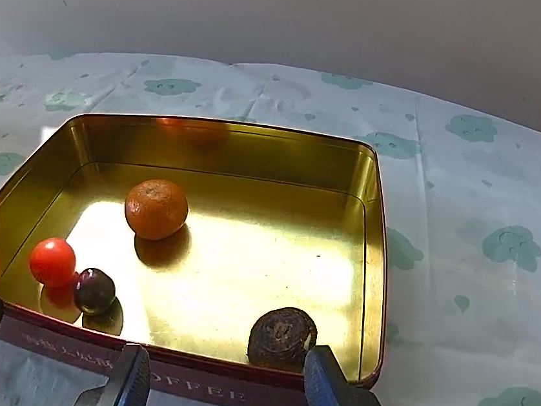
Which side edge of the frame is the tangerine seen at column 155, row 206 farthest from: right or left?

right

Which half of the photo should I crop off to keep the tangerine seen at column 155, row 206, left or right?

right

